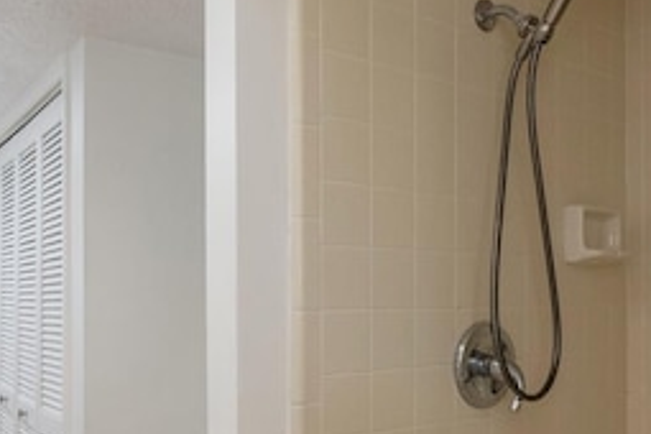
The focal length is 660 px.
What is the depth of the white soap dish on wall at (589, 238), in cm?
156.9
